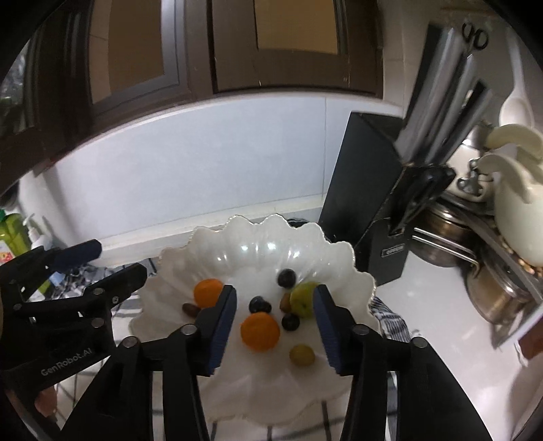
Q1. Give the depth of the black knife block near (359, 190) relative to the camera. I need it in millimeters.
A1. Looks like 233 mm.

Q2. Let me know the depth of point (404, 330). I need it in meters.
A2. Roughly 0.219 m.

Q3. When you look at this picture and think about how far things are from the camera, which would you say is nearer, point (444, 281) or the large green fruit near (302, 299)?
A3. The large green fruit near (302, 299) sits closer.

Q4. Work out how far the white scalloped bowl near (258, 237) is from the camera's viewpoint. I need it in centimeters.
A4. 32.4 cm.

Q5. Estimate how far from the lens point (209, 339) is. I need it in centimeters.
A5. Point (209, 339) sits about 7.2 cm away.

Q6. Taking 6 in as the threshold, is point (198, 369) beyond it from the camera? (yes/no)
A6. no

